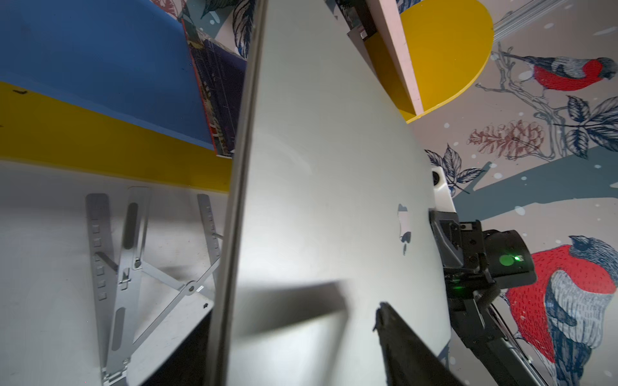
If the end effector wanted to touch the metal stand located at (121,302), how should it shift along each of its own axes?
left 20.2 centimetres, down 12.4 centimetres, forward 9.8 centimetres
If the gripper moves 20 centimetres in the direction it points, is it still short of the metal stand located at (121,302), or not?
nope
